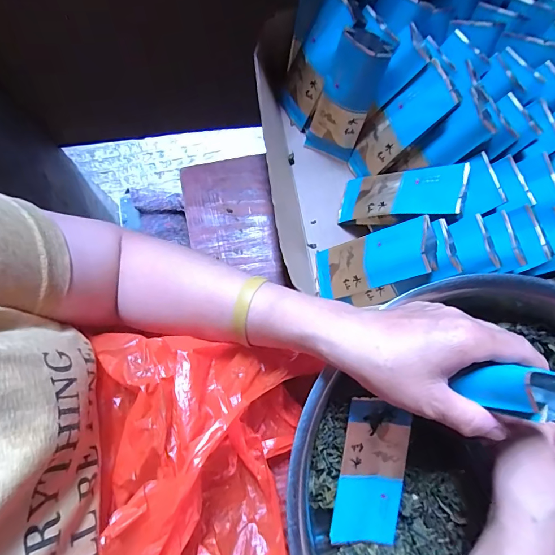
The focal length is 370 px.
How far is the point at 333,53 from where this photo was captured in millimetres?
355

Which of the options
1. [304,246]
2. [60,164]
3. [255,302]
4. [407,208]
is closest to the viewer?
[255,302]

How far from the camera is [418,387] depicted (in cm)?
23.6

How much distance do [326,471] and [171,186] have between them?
95.7 centimetres

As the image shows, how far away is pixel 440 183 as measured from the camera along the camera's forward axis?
0.356 meters

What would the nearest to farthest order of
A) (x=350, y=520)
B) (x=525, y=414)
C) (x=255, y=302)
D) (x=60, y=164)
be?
(x=525, y=414) < (x=255, y=302) < (x=350, y=520) < (x=60, y=164)

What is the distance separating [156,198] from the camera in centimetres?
93.0

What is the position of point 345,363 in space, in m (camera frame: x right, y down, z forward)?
(0.046, 0.058, 0.251)

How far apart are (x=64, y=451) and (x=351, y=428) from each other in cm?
21.1

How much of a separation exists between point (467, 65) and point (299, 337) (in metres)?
0.309

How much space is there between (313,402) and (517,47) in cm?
38.6

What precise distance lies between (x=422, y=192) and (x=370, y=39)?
149 mm

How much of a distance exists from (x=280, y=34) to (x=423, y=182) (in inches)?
9.11

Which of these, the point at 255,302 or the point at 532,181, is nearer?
the point at 255,302

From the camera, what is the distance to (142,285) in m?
0.310

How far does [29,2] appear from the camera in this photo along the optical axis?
0.459 meters

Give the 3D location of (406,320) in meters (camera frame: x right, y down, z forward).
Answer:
(0.088, 0.029, 0.256)

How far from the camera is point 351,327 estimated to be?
25.5 centimetres

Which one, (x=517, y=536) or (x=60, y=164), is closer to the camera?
(x=517, y=536)

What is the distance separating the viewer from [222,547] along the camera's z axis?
0.951 ft

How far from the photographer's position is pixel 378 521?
0.321 m

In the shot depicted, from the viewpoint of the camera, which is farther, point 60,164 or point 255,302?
point 60,164

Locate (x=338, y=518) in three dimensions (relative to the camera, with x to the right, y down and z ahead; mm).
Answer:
(53, 207, 321)
